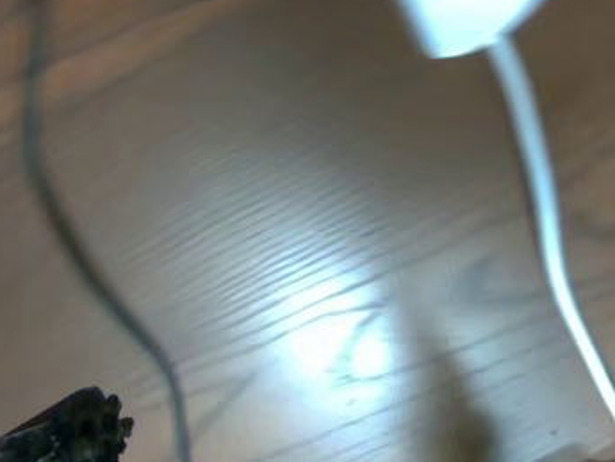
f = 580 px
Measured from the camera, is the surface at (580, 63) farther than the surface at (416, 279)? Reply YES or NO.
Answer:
NO
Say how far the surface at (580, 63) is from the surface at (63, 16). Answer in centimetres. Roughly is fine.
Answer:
Just about 26 centimeters.
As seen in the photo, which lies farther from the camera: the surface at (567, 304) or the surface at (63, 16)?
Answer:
The surface at (567, 304) is further.
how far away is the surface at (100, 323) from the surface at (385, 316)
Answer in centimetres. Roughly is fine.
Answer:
roughly 16 centimeters
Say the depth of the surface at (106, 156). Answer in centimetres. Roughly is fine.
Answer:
About 31 centimeters.
